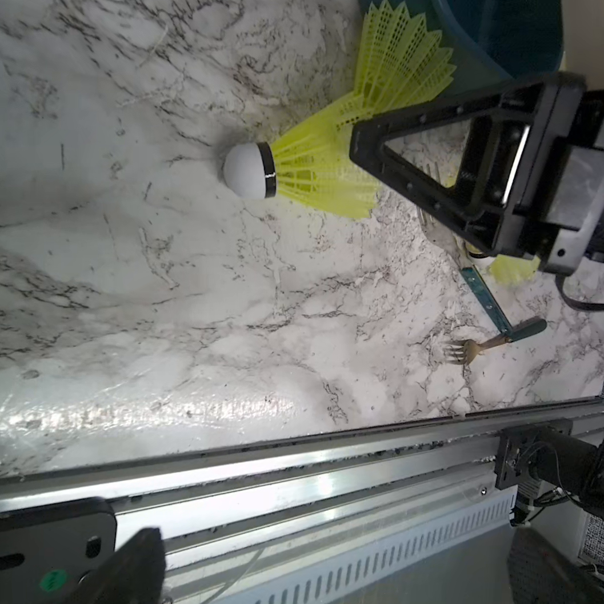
Relative to where the jaws point in the wrist view, the end shuttlecock is 7 cm up.
Compared with the jaws, the end shuttlecock is off to the left.
The gripper's remaining advance to be level with the end shuttlecock is 15 cm.
